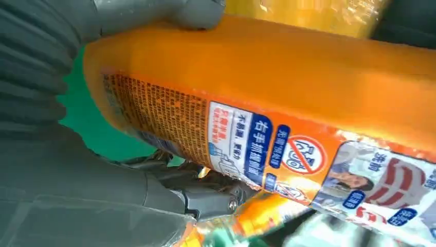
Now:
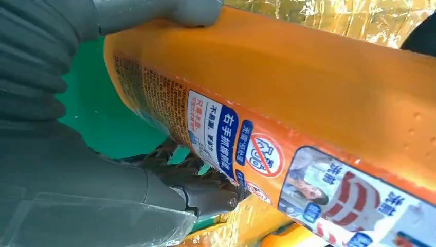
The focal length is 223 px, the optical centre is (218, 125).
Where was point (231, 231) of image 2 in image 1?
hidden
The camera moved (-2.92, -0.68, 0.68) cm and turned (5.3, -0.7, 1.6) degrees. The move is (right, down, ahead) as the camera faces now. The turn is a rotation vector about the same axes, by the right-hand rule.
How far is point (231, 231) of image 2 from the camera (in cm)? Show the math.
Same point in image 1: hidden, so can't triangulate
Estimated depth ≈ 40.7 cm
